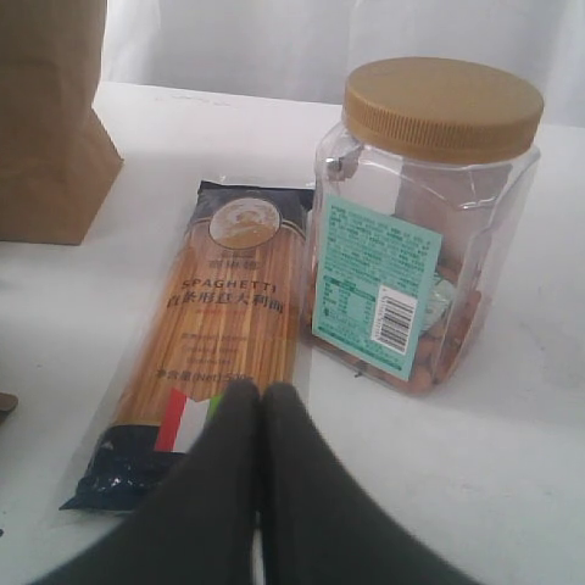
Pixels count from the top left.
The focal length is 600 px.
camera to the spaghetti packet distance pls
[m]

The camera is 0.330 m from the spaghetti packet.

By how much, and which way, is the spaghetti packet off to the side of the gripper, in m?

From here, 0.026 m left.

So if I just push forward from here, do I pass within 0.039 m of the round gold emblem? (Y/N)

N

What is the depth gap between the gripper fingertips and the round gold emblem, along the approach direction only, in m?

Around 0.316 m to go.

